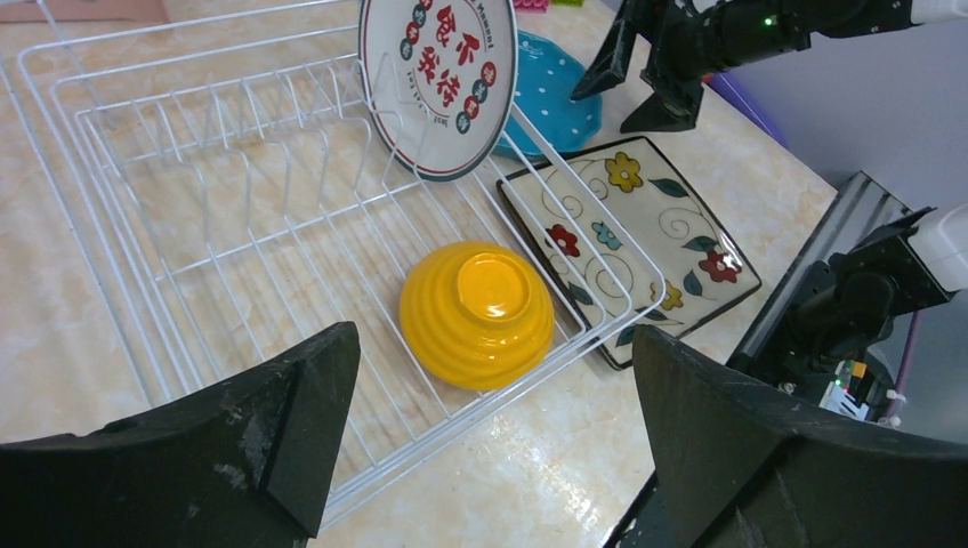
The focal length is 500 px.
[INFO] end effector advance needed to reach the yellow bowl seen at (475, 299): 13.0 cm
[INFO] approach-axis distance from fingertips to the square plate seen at (627, 171): 35.3 cm
[INFO] the square plate seen at (627, 171) left/right of gripper: right
[INFO] the yellow bowl seen at (475, 299) left-right offset from the fingertips: left: 1.2 cm
